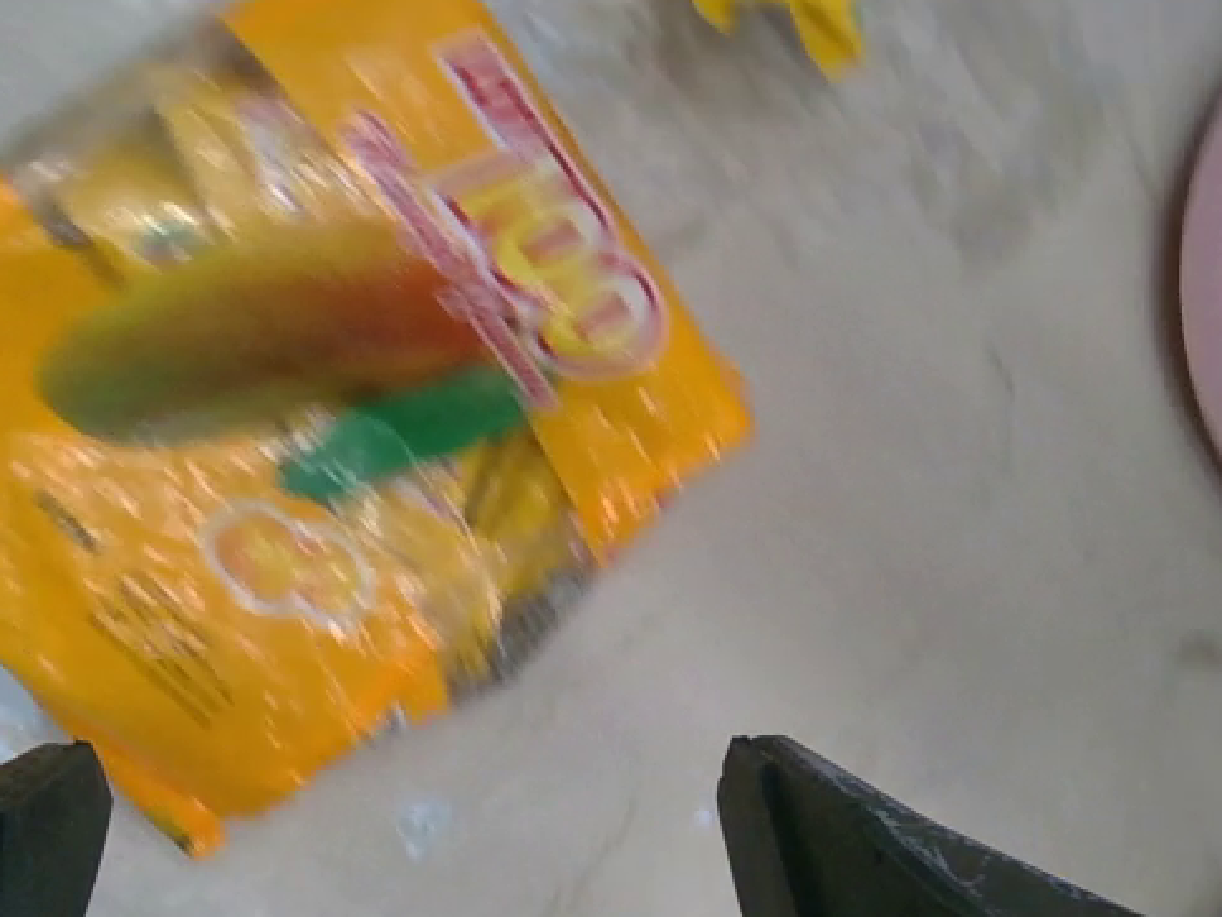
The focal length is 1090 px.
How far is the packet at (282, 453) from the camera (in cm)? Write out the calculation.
Physical span ≈ 13.9 cm
Edges: (54, 116), (451, 703)
Span in the image = sqrt((451 - 54)^2 + (703 - 116)^2) = 709 px
Distance from the camera = focal length * physical span / span in the image = 1090 * 13.9 / 709 = 21.4 cm
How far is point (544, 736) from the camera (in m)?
0.30
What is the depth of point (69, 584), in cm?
20.9
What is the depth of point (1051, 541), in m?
0.34
